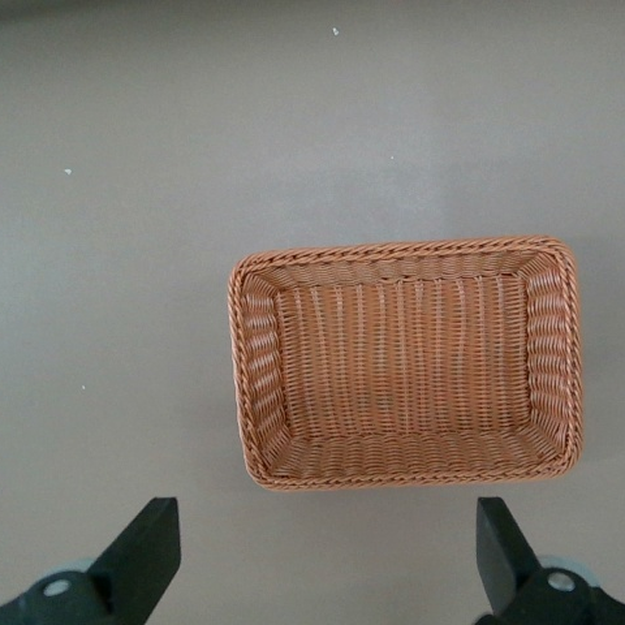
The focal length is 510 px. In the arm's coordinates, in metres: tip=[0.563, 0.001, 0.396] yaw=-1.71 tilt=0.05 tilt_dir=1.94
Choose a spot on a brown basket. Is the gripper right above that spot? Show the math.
Brown basket: at (399, 363)
Where the gripper would land: (368, 334)
Gap right in the picture ≈ 0.034 m
Gap up in the picture ≈ -0.033 m
Picture right, in the arm's axes = (cos(yaw), sin(yaw)) = (cos(-1.71), sin(-1.71)) = (-0.139, -0.990)
Picture up, in the arm's axes = (-sin(yaw), cos(yaw)) = (0.990, -0.139)
Move = gap right × picture right + gap up × picture up = 0.034 × (-0.139, -0.990) + (-0.033) × (0.990, -0.139) = (-0.037, -0.029) m
New position = tip + move = (0.563, 0.001) + (-0.037, -0.029) = (0.526, -0.028) m
Length of the move = √((-0.037)² + (-0.029)²) = 0.047 m
Lined up (within 0.02 m)? 0.047 ≥ 0.02, so no
